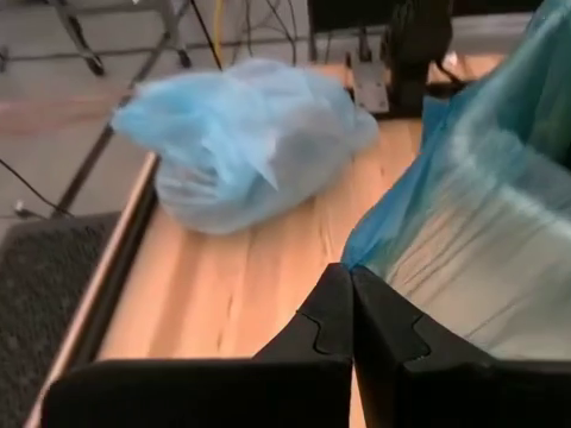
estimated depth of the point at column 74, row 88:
250.6 cm.
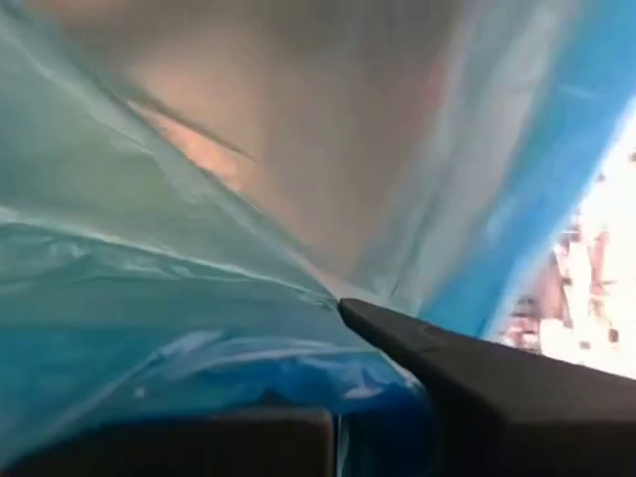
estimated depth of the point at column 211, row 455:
3.6 cm.
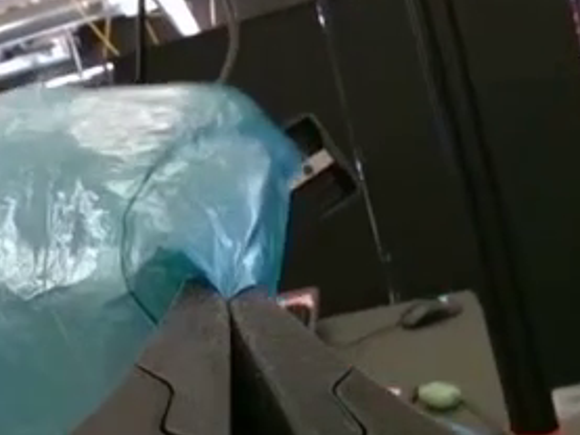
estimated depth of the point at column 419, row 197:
254.3 cm.
